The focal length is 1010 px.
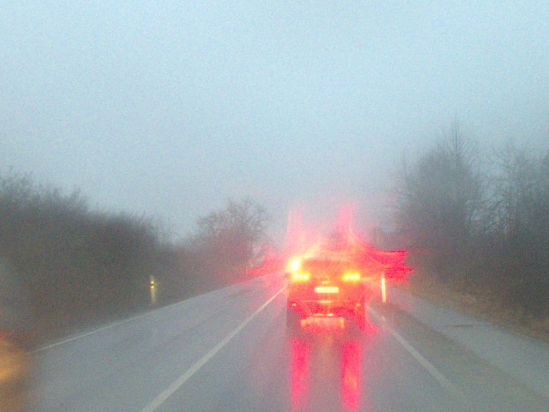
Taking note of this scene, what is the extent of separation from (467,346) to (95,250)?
32.9 metres

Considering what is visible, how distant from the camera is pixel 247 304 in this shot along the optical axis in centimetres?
2117

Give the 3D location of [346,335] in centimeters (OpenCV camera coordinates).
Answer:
(151, 260, 2130)

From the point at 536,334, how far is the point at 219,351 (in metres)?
9.28

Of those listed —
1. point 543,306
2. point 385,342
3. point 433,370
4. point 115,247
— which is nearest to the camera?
point 433,370

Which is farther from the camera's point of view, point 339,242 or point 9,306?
point 339,242

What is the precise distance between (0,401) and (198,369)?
5900 mm

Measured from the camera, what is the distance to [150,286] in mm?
37261

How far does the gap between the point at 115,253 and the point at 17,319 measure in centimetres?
4214

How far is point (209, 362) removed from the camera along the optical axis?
610 inches

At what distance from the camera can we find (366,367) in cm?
2126

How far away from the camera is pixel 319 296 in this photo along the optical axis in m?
21.3

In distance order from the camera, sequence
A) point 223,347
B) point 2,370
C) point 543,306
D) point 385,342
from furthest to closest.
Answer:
point 543,306, point 385,342, point 223,347, point 2,370

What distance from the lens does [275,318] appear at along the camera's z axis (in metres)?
21.3

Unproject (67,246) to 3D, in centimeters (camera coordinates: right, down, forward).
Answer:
(-1004, 191, 5014)

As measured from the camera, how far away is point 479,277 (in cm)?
4581

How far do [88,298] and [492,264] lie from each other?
640 inches

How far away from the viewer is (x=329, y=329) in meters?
21.3

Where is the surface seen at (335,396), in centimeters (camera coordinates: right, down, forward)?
(129, 382, 2112)

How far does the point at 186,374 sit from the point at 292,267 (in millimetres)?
8661

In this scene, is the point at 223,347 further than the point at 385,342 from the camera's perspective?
No

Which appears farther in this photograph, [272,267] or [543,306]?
[543,306]

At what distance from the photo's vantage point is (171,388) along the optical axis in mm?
11752
